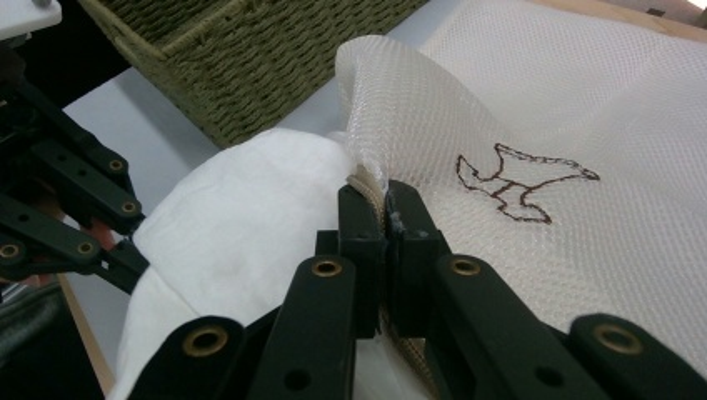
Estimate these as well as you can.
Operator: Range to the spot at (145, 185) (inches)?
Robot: 13.8
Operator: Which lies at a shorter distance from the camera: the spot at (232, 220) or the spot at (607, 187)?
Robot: spot at (232, 220)
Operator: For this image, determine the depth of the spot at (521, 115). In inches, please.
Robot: 10.1
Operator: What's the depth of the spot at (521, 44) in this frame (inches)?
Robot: 11.0
